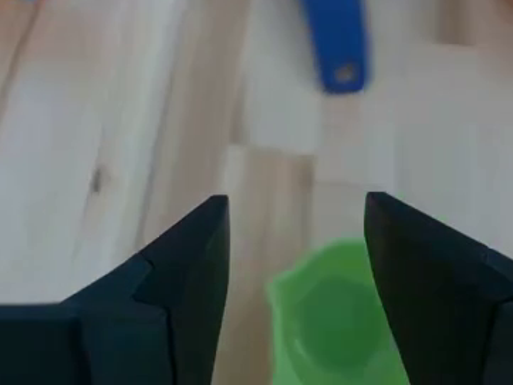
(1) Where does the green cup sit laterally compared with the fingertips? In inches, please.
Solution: 0.9 in to the right.
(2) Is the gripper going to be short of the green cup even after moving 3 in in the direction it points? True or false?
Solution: False.
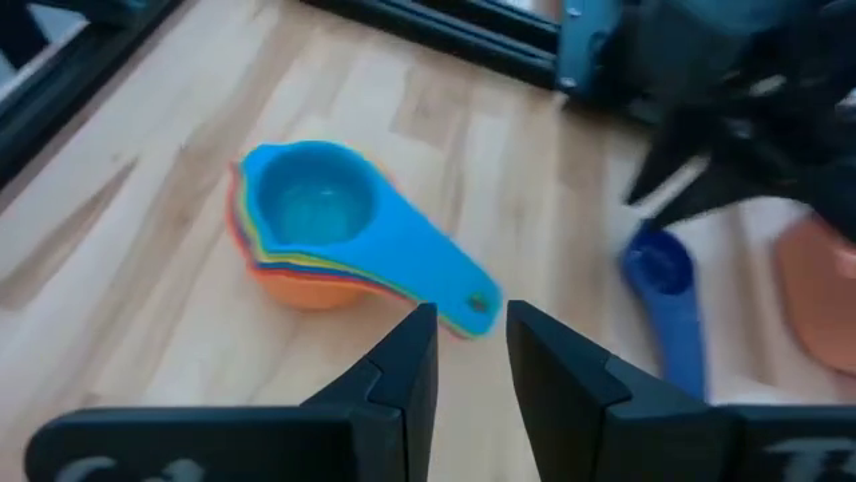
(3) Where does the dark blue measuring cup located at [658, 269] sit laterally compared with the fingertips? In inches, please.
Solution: 5.8 in to the right.
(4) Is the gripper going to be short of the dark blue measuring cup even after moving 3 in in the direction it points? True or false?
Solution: True.
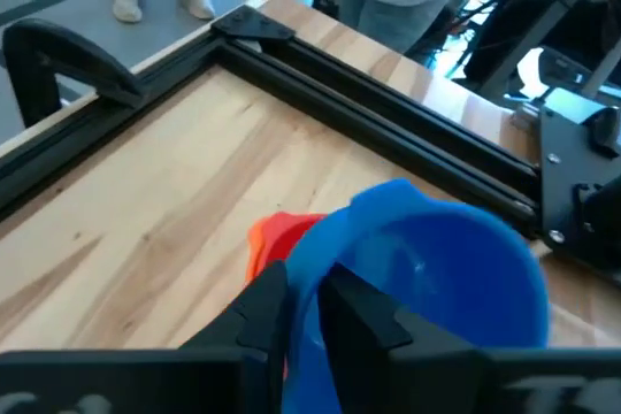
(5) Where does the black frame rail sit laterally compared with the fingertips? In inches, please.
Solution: 6.8 in to the right.
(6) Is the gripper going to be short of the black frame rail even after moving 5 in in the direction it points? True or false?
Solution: True.
